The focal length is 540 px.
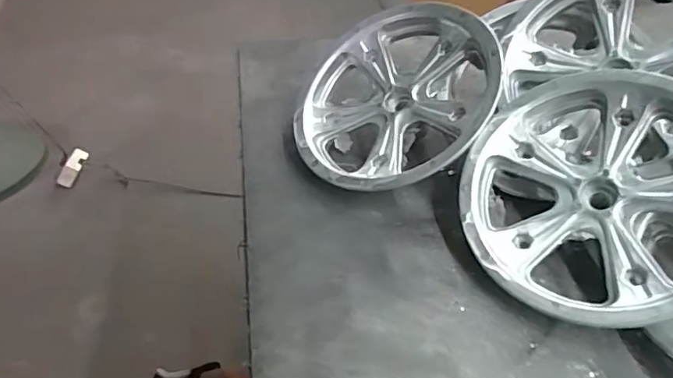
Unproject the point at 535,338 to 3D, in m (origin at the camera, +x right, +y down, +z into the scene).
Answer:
(0.148, 0.111, 0.400)

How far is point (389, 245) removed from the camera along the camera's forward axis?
470 mm

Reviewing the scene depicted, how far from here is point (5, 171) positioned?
1.641 m

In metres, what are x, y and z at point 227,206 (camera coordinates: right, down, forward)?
(-0.315, 0.048, 1.571)

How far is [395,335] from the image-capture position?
407 mm

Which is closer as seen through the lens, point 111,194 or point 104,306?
point 104,306

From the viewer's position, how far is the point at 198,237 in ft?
4.999

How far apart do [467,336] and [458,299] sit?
0.032 metres

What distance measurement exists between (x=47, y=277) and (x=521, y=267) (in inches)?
54.13

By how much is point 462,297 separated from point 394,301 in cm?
5.5

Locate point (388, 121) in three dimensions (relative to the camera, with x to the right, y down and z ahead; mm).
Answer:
(53, -67, 531)

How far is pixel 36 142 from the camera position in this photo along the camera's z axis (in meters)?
1.702

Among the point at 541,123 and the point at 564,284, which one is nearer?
the point at 564,284

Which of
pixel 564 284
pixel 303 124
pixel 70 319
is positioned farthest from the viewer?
pixel 70 319

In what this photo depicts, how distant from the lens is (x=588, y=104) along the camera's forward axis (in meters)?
0.469

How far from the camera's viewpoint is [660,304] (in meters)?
0.362

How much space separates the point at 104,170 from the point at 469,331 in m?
1.495

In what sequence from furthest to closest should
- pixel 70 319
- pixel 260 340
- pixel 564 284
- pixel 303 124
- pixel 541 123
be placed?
1. pixel 70 319
2. pixel 303 124
3. pixel 541 123
4. pixel 564 284
5. pixel 260 340

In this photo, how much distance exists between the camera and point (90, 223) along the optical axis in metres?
1.581

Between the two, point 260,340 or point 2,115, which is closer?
point 260,340

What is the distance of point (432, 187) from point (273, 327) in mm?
214

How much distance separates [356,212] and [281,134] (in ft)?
0.477

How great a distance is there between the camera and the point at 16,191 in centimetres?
160.4
